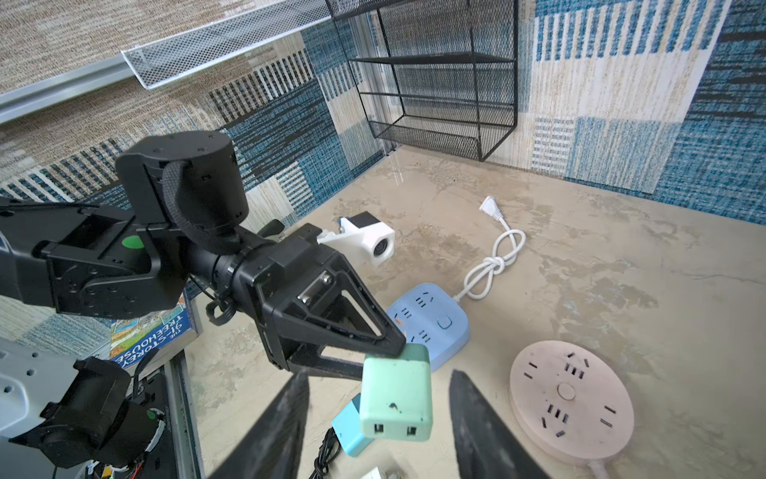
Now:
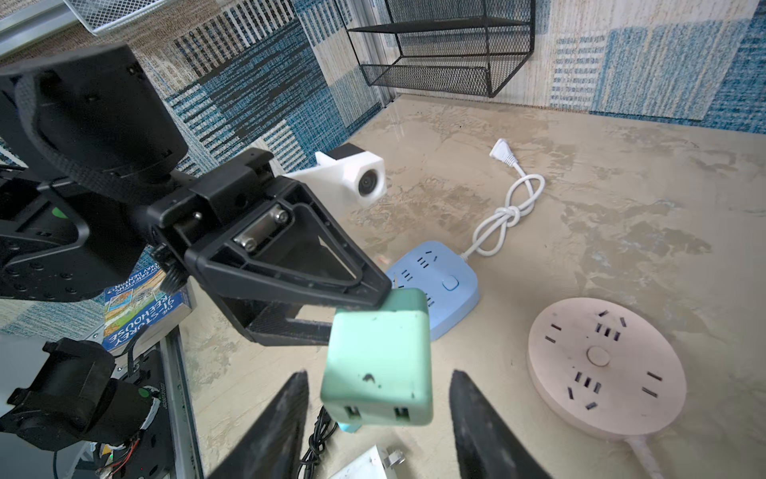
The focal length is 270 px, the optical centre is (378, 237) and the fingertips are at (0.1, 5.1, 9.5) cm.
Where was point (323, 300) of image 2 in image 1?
[359, 348]
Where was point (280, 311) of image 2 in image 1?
[313, 349]
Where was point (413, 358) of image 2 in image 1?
[422, 393]
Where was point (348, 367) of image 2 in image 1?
[378, 398]
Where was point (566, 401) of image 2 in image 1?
[540, 429]
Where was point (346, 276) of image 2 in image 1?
[373, 330]
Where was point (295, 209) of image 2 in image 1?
[337, 275]
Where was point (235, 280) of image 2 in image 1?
[299, 328]
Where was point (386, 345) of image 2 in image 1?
[403, 383]
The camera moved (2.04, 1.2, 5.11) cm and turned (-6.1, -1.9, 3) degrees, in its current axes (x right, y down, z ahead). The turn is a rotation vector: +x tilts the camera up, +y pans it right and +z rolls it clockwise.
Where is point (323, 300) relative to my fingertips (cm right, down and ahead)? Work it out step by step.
Match in image 1: (359, 348)
Lens distortion: small
Without the rotation = (359, 348) rotated by (6.1, 1.9, -3) degrees = (373, 316)
Shift in x = 373 - 323 = 50 px
Pixels from centre = 373 - 378 = -5 px
Depth = (focal length × move right - pixels from centre × move ahead) / shift = (270 × 2.04 - (-5) × 5.11) / 50 = (550.8 - (-25.55)) / 50 = 576.35 / 50 = 11.5 cm
Right of the camera ≈ -2.3 cm
Down from the camera ≈ 2.5 cm
Offset = (right, down, depth) - fingertips = (-2.3, 2.5, 11.5) - (0.1, 5.1, 9.5) = (-2.4, -2.6, 2.0) cm
Would closing now pinch that exact spot? no
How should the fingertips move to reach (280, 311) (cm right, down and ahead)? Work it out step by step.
Match in image 1: (313, 349)
Lens distortion: small
Without the rotation = (313, 349) rotated by (6.1, 1.9, -3) degrees = (330, 319)
Shift in x = 330 - 280 = 50 px
Pixels from centre = 330 - 378 = -48 px
Depth = (focal length × move right - pixels from centre × move ahead) / shift = (270 × 2.04 - (-48) × 5.11) / 50 = (550.8 - (-245.28)) / 50 = 796.08 / 50 = 15.9 cm
Right of the camera ≈ -5.8 cm
Down from the camera ≈ 4.1 cm
Offset = (right, down, depth) - fingertips = (-5.8, 4.1, 15.9) - (0.1, 5.1, 9.5) = (-5.9, -1.0, 6.4) cm
Would closing now pinch that exact spot? no
